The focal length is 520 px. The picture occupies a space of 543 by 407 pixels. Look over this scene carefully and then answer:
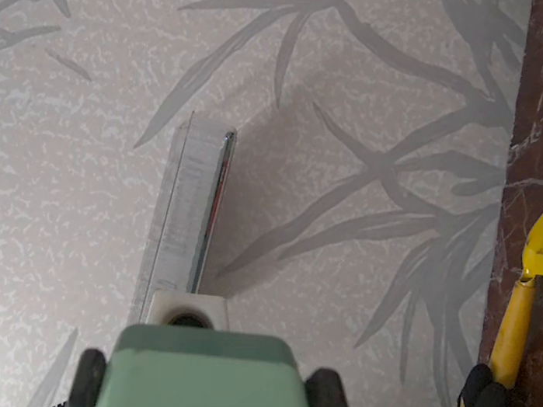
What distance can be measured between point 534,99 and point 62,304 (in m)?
0.611

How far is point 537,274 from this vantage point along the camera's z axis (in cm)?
52.3

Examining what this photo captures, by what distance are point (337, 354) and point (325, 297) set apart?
69 millimetres

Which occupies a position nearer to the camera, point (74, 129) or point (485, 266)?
point (74, 129)

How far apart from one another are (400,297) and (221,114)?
0.326 m

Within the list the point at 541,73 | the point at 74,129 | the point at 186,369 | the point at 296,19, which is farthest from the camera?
the point at 296,19

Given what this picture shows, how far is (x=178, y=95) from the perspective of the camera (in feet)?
2.295

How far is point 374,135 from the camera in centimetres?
73.2

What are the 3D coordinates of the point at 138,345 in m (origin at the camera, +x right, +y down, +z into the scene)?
(-0.029, 0.028, 0.108)

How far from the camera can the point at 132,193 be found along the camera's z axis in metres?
0.683

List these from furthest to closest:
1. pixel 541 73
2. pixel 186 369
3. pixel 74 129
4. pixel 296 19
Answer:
pixel 296 19 → pixel 74 129 → pixel 541 73 → pixel 186 369

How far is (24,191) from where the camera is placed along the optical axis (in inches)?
26.10

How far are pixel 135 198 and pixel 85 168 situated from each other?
0.078 m

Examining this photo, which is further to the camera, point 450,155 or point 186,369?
point 450,155

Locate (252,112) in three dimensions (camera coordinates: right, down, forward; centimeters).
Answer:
(-3.1, -11.6, 71.2)

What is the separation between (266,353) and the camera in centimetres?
11.2

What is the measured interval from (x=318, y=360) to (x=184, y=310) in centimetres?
52.5

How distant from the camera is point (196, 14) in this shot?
2.326ft

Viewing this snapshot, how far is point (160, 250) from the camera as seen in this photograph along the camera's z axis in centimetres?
60.1

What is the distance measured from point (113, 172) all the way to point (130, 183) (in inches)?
1.02

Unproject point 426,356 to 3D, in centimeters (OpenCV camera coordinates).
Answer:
(19.2, 18.4, 72.2)

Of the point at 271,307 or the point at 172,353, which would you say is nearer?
the point at 172,353

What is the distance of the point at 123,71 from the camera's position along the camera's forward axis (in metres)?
0.691
